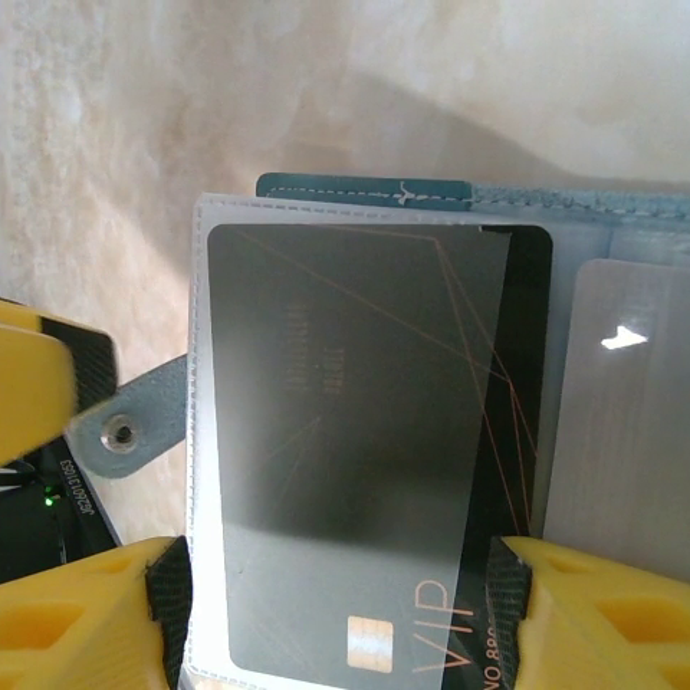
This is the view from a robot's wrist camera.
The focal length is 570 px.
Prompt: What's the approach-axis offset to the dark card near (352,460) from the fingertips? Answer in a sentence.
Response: In the gripper's forward direction, the gap from the tips to the dark card near (352,460) measures 10 mm.

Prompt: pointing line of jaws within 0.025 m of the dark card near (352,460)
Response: yes

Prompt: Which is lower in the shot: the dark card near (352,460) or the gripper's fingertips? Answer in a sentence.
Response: In the shot, the gripper's fingertips appear lower than the dark card near (352,460).

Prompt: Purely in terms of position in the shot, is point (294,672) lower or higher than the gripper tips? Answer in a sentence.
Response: Point (294,672) is lower in the shot.

